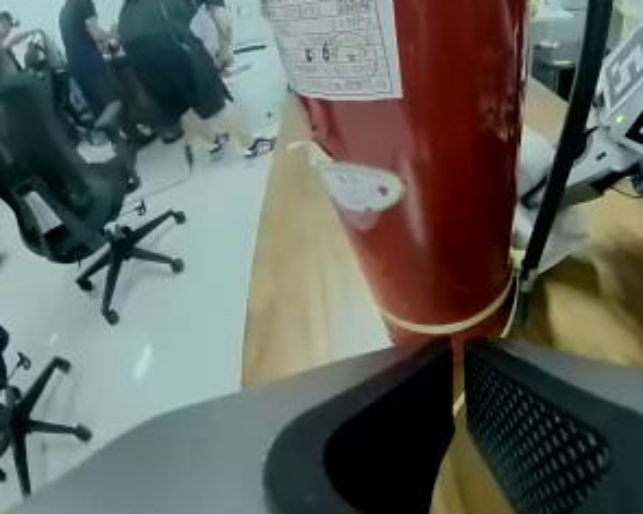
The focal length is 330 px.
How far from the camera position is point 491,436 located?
93mm

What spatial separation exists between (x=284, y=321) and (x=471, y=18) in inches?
14.28

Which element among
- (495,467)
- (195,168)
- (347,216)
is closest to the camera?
(495,467)

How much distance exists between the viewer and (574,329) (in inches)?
10.34

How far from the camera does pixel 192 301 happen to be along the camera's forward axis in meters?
1.57

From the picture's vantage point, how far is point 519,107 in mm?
126

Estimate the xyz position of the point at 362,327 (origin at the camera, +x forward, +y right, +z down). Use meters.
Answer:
(0.361, 0.041, 0.075)

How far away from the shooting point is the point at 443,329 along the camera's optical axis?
0.25m

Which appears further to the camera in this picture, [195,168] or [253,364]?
[195,168]

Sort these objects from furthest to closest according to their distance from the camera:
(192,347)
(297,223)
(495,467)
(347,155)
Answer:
(192,347)
(297,223)
(347,155)
(495,467)

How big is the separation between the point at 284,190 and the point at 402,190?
0.43 metres

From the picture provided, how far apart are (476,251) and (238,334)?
1.31 meters

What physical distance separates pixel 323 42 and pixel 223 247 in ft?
5.54

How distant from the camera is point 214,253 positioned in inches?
67.46

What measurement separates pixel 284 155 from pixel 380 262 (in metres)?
0.47

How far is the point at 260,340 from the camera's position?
396 mm

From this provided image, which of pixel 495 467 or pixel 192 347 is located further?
pixel 192 347

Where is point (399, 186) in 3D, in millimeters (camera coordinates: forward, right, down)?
(146, 34, -32)

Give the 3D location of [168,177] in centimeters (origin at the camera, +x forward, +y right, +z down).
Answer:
(236.3, -108.5, -49.7)

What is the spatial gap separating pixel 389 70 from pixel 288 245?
1.254 feet

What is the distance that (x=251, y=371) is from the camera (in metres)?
0.38

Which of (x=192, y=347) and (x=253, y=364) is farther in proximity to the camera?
(x=192, y=347)

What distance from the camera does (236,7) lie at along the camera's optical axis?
2.14 meters
